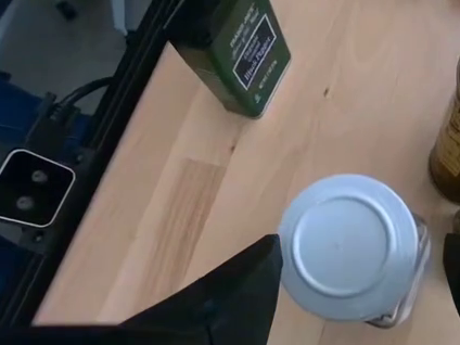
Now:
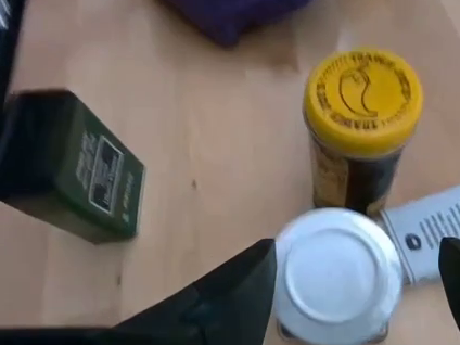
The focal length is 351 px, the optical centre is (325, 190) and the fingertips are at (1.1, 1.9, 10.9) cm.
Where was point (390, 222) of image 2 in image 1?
out of view
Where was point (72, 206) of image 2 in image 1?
[217, 68]
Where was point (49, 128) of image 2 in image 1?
out of view
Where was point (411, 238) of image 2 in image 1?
out of view
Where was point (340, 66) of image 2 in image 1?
out of view
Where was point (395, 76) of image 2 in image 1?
out of view
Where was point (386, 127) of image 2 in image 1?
out of view
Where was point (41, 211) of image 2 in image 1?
[195, 63]
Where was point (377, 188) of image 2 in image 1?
out of view
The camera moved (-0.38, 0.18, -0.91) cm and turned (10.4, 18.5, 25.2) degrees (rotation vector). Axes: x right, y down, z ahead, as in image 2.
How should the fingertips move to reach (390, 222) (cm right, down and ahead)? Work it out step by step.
In image 1: out of view, so can't triangulate
Estimated depth ≈ 19.1 cm
Right of the camera = (x − centre x) × depth ÷ focal length = (390 − 325) × 19.1 ÷ 351 = 3.5 cm
Down from the camera = (y − centre y) × depth ÷ focal length = (222 − 190) × 19.1 ÷ 351 = 1.7 cm
Offset = (right, down, depth) − fingertips = (3.5, 1.7, 19.1) − (1.1, 1.9, 10.9) = (2.4, -0.2, 8.2) cm
If I closed now, would that point be between the fingertips? no
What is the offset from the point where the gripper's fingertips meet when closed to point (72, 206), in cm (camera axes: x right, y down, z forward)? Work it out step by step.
In image 1: (217, 68)
Lens distortion: small, but the shift is too small to rely on once the turn is undone
Estimated depth ≈ 17.9 cm
Right of the camera ≈ -13.1 cm
Down from the camera ≈ 0.8 cm
Offset = (right, down, depth) − fingertips = (-13.1, 0.8, 17.9) − (1.1, 1.9, 10.9) = (-14.2, -1.1, 7.0) cm
If I closed now, would that point be between the fingertips? no
